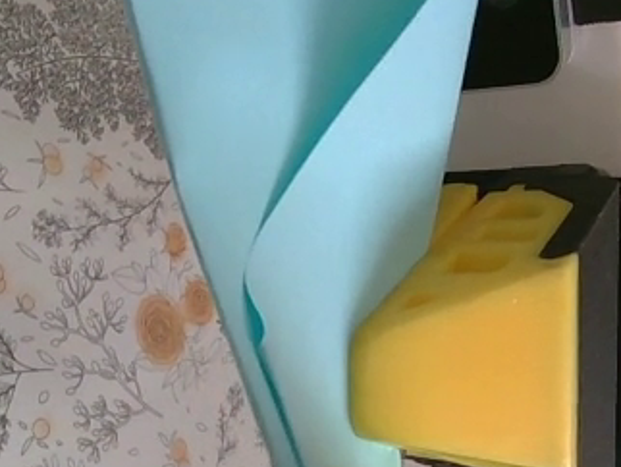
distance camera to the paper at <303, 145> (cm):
8.9
